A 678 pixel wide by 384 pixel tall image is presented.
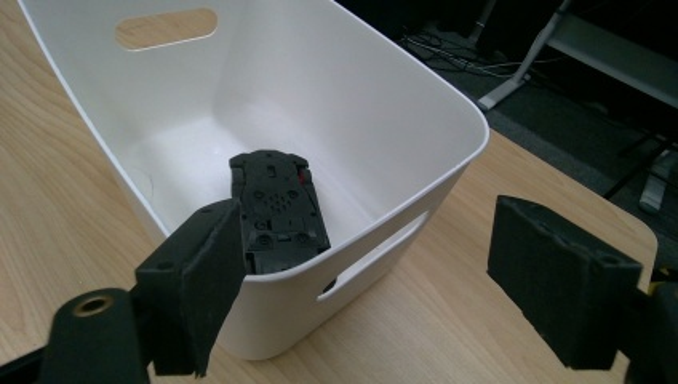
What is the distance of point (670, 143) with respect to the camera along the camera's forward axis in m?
1.535

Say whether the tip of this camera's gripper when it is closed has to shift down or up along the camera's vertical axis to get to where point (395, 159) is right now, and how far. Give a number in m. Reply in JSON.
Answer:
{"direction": "up", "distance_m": 0.033}

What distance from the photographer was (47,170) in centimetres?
29.6

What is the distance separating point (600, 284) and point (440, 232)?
0.899ft

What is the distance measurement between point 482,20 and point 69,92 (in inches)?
93.66

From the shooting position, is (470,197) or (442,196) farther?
(470,197)

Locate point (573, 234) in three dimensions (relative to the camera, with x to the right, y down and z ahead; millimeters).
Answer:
(48, 9, 71)

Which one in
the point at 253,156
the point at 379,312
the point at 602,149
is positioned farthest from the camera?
the point at 602,149

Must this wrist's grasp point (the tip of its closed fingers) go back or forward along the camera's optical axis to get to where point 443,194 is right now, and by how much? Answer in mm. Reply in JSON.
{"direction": "forward", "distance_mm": 76}

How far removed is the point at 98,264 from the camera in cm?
25.5

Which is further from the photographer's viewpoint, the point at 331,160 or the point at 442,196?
the point at 331,160

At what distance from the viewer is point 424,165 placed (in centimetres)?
25.4

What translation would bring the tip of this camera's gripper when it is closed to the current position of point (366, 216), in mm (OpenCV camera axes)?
(18, 17, 211)

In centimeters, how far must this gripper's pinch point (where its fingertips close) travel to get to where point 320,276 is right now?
4.2

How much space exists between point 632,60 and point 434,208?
6.342 ft

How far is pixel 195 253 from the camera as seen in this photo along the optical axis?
2.66 inches

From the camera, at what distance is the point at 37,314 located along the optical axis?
22.8 cm

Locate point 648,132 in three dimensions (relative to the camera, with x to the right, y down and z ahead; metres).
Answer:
(1.621, -0.312, 1.805)

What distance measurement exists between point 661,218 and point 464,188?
159.1 cm

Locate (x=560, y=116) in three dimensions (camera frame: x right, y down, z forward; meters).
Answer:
(1.147, -0.391, 1.783)

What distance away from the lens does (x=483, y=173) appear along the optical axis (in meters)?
0.393

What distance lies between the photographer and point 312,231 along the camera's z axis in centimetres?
25.6

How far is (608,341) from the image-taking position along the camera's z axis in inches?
2.56

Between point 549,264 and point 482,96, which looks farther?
point 482,96

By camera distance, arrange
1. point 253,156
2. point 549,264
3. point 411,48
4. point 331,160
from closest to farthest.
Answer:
point 549,264 → point 253,156 → point 331,160 → point 411,48

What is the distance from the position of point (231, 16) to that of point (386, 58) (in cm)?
16.3

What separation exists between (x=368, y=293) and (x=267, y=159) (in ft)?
0.457
